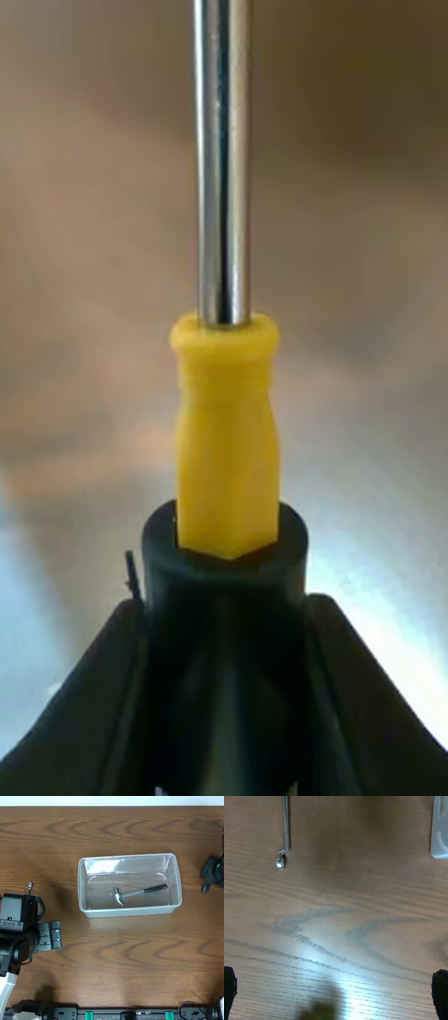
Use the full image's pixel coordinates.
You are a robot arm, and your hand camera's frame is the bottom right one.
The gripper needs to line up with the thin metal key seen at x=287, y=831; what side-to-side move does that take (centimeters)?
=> 6.2 centimeters left
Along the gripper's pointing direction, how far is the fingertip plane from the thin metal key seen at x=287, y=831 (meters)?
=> 0.211 meters
